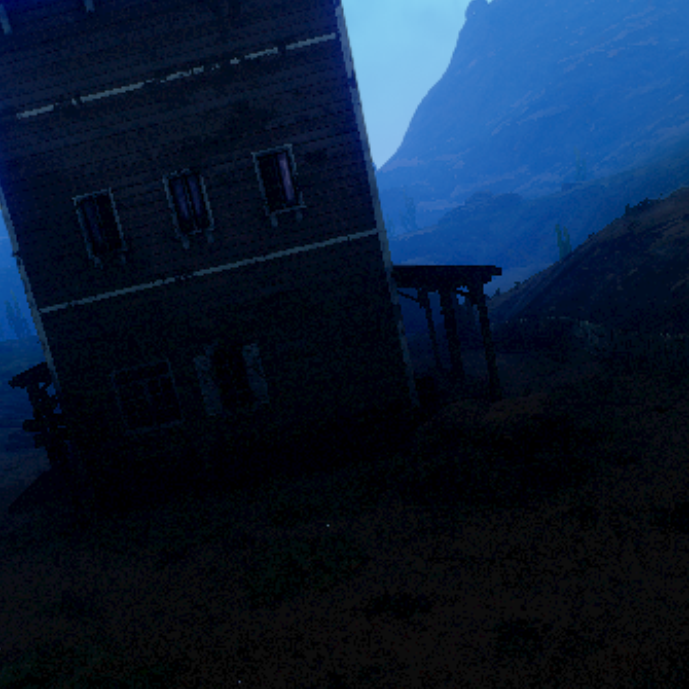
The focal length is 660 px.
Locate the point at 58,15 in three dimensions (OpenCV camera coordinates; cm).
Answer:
(-598, -673, 1440)

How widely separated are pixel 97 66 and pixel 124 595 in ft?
35.9

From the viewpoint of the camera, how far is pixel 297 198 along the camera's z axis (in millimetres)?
15085

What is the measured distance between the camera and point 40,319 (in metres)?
14.6

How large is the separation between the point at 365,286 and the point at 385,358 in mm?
1671

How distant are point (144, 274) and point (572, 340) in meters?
16.2

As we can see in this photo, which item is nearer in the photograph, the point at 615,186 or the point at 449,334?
the point at 449,334

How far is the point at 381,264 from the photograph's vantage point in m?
15.1

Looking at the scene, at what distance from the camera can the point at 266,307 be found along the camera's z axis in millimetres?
14950

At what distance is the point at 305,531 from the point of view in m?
10.9

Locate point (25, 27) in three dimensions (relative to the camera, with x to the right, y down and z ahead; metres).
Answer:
(-6.68, -6.50, 14.35)

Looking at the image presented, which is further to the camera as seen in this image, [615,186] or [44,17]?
[615,186]

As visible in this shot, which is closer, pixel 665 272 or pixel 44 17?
pixel 44 17

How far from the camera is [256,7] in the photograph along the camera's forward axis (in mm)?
14672

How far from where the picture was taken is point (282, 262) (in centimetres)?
1494

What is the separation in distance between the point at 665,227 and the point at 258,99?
841 inches

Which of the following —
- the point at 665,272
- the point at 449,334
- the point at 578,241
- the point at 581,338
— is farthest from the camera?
the point at 578,241

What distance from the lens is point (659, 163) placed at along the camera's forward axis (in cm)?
7843

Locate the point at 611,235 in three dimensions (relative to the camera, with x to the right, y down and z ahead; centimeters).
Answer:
(1192, -469, 3184)

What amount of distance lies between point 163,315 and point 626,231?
23.7 meters

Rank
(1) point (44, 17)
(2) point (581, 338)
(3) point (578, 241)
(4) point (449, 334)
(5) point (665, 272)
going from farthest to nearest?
(3) point (578, 241), (5) point (665, 272), (2) point (581, 338), (4) point (449, 334), (1) point (44, 17)

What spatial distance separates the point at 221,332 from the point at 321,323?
228 centimetres

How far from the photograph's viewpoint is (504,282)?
254ft
